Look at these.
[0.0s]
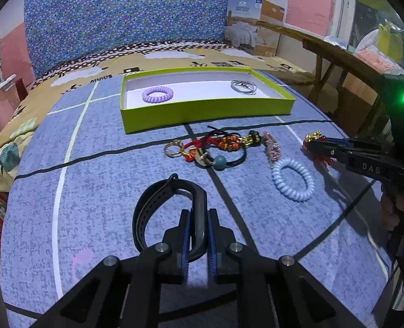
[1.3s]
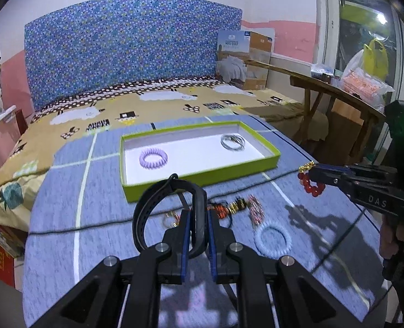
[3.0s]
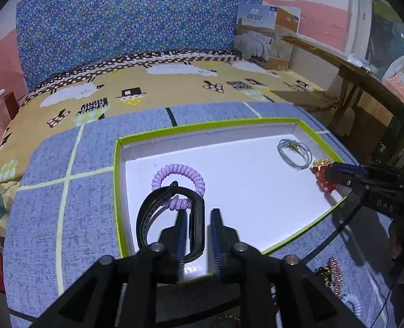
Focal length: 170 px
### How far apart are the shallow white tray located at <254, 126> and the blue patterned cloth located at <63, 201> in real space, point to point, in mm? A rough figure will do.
261 millimetres

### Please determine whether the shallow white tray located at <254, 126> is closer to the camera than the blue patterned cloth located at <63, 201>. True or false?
false

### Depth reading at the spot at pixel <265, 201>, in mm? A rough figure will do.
163 millimetres

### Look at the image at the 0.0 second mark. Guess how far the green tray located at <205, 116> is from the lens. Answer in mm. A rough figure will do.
215 millimetres

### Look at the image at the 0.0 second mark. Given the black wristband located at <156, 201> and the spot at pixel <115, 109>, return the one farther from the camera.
the spot at pixel <115, 109>

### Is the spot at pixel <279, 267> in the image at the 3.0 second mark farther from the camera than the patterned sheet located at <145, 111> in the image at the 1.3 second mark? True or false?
false

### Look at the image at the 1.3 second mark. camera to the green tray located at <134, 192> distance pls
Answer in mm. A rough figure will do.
210 millimetres

